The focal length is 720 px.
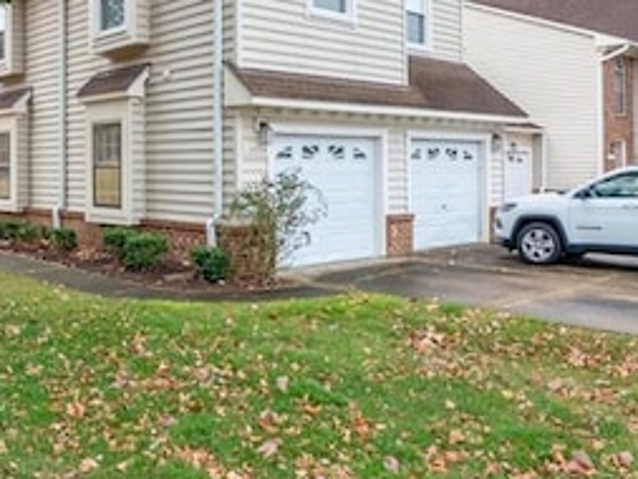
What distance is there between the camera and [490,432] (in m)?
5.45

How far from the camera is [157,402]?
5.63m

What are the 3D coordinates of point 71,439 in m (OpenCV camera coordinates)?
(-1.72, 1.36, 4.96)

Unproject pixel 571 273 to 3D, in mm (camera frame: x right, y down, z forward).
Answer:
(4048, 487, 12659)

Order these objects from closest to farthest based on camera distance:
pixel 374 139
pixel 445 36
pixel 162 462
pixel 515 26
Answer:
pixel 162 462
pixel 374 139
pixel 445 36
pixel 515 26

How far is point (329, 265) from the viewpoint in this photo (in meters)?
12.7

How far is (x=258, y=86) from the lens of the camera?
10827mm

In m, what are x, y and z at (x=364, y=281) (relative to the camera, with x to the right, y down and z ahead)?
(0.63, 0.59, 11.45)

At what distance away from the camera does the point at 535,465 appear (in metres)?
5.01

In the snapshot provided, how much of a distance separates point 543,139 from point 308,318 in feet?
50.4

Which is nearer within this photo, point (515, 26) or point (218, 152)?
point (218, 152)

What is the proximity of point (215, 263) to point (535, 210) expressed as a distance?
6132 millimetres

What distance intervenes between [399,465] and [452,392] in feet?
4.63

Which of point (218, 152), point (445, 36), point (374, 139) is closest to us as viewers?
point (218, 152)

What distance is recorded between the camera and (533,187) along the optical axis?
20923 mm

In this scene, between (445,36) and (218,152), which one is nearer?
(218,152)

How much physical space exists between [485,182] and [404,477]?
39.7 feet

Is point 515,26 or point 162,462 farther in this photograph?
point 515,26

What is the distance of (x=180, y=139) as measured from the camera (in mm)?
11944

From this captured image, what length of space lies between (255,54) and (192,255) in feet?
10.9

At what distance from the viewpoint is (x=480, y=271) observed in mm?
12599

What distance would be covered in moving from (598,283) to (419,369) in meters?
6.07

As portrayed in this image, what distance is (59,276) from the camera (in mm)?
11201
